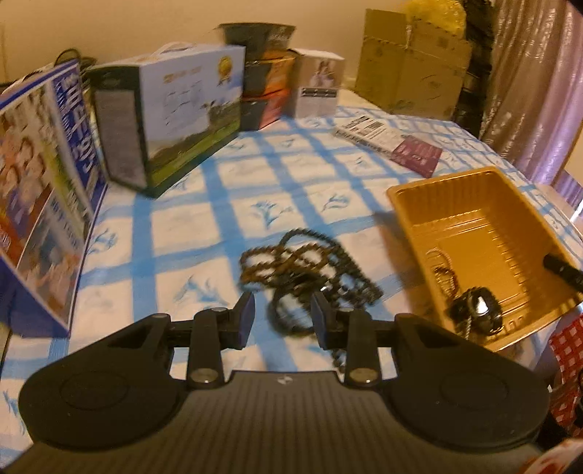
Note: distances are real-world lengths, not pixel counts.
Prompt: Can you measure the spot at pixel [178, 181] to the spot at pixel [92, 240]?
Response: Approx. 172 mm.

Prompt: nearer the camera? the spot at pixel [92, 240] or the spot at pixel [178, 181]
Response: The spot at pixel [92, 240].

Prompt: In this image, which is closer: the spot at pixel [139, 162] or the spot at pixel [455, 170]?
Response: The spot at pixel [139, 162].

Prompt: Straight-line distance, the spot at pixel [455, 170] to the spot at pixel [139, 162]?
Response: Approx. 709 mm.

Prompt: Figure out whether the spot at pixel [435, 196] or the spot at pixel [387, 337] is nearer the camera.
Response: The spot at pixel [387, 337].

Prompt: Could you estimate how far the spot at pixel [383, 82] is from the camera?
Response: Approx. 870 mm.

